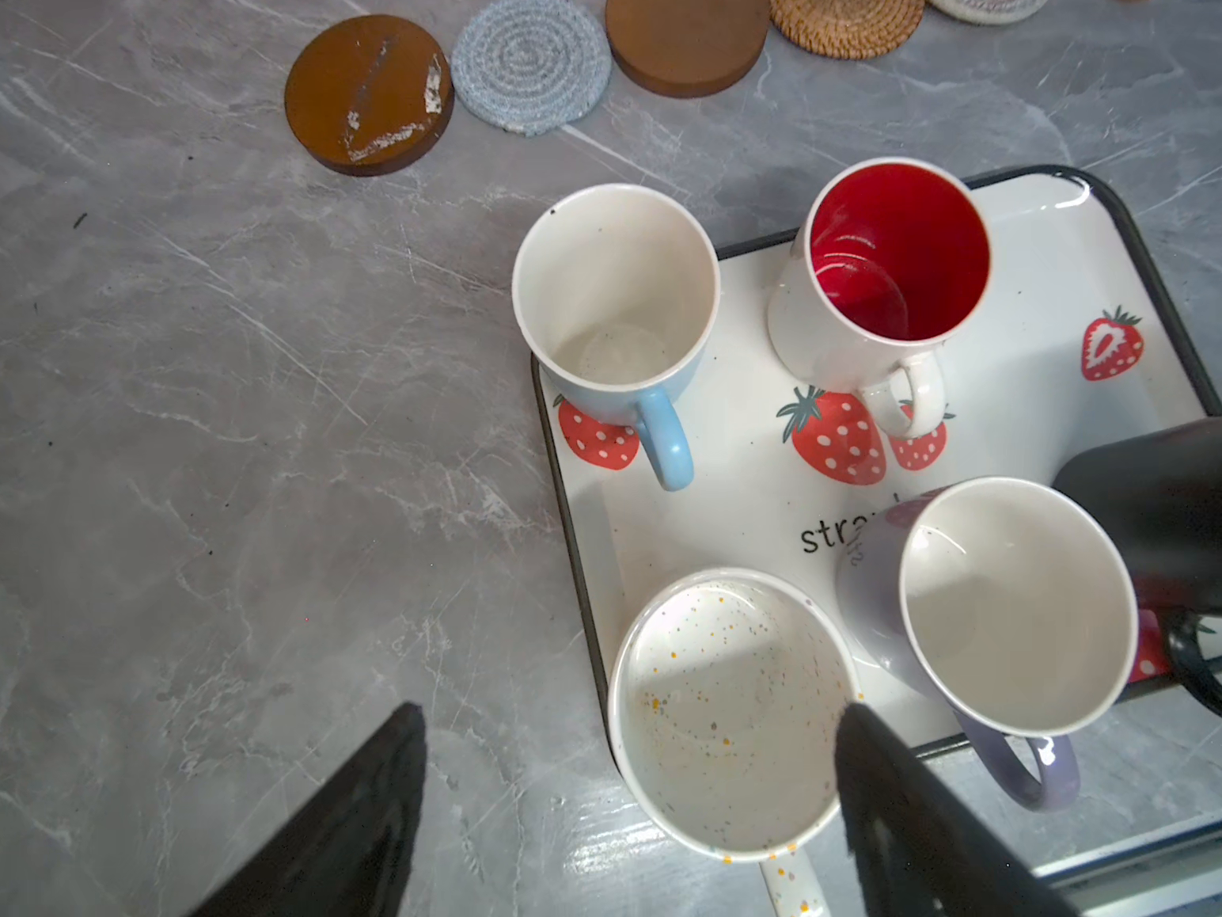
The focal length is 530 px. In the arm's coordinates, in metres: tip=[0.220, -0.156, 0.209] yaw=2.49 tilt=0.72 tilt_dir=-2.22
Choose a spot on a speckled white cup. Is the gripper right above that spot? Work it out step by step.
Speckled white cup: pixel (730, 675)
Spot straight below the gripper: (631, 663)
Error right in the image ≈ 0.050 m
Error up in the image ≈ -0.016 m
Image right, in the arm's axes = (cos(yaw), sin(yaw)) = (cos(2.49), sin(2.49)) = (-0.795, 0.606)
Image up, in the arm's axes = (-sin(yaw), cos(yaw)) = (-0.606, -0.795)
Move = error right × image right + error up × image up = 0.050 × (-0.795, 0.606) + (-0.016) × (-0.606, -0.795) = (-0.030, 0.043) m
New position = tip + move = (0.220, -0.156) + (-0.030, 0.043) = (0.190, -0.113) m
Length of the move = √((-0.030)² + 0.043²) = 0.052 m
Lined up (within 0.02 m)? 0.052 ≥ 0.02, so no
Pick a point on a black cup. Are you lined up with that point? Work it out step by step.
Black cup: pixel (1176, 526)
Spot straight below the gripper: (631, 663)
Error right in the image ≈ 0.225 m
Error up in the image ≈ 0.045 m
Image right, in the arm's axes = (cos(yaw), sin(yaw)) = (cos(2.49), sin(2.49)) = (-0.795, 0.606)
Image up, in the arm's axes = (-sin(yaw), cos(yaw)) = (-0.606, -0.795)
Move = error right × image right + error up × image up = 0.225 × (-0.795, 0.606) + 0.045 × (-0.606, -0.795) = (-0.206, 0.101) m
New position = tip + move = (0.220, -0.156) + (-0.206, 0.101) = (0.014, -0.055) m
Length of the move = √((-0.206)² + 0.101²) = 0.229 m
Lined up (within 0.02 m)? 0.229 ≥ 0.02, so no
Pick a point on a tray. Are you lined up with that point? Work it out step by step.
Tray: pixel (1042, 281)
Spot straight below the gripper: (631, 663)
Error right in the image ≈ 0.245 m
Error up in the image ≈ 0.184 m
Image right, in the arm's axes = (cos(yaw), sin(yaw)) = (cos(2.49), sin(2.49)) = (-0.795, 0.606)
Image up, in the arm's axes = (-sin(yaw), cos(yaw)) = (-0.606, -0.795)
Move = error right × image right + error up × image up = 0.245 × (-0.795, 0.606) + 0.184 × (-0.606, -0.795) = (-0.306, 0.002) m
New position = tip + move = (0.220, -0.156) + (-0.306, 0.002) = (-0.086, -0.154) m
Length of the move = √((-0.306)² + 0.002²) = 0.306 m
Lined up (within 0.02 m)? 0.306 ≥ 0.02, so no
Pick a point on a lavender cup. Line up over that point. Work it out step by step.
Lavender cup: pixel (1019, 610)
Spot straight below the gripper: (631, 663)
Error right in the image ≈ 0.179 m
Error up in the image ≈ 0.013 m
Image right, in the arm's axes = (cos(yaw), sin(yaw)) = (cos(2.49), sin(2.49)) = (-0.795, 0.606)
Image up, in the arm's axes = (-sin(yaw), cos(yaw)) = (-0.606, -0.795)
Move = error right × image right + error up × image up = 0.179 × (-0.795, 0.606) + 0.013 × (-0.606, -0.795) = (-0.150, 0.098) m
New position = tip + move = (0.220, -0.156) + (-0.150, 0.098) = (0.070, -0.058) m
Length of the move = √((-0.150)² + 0.098²) = 0.179 m
Already lined up (within 0.02 m)? 0.179 ≥ 0.02, so no
